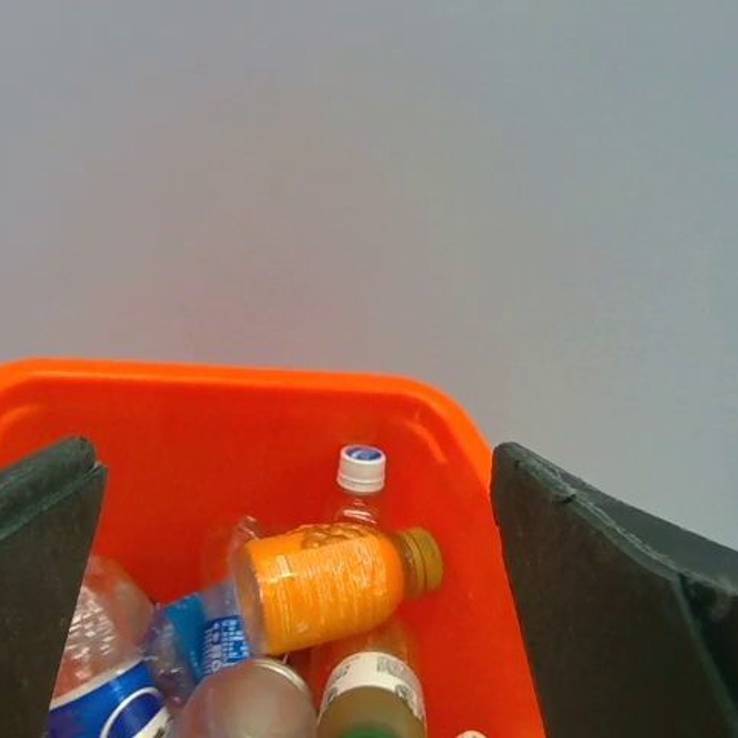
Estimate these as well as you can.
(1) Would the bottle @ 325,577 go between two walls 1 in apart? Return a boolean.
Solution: false
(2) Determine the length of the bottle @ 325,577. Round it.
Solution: 5 in
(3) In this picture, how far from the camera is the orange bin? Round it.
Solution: 16 in
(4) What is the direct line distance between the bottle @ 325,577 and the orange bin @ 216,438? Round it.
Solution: 4 in
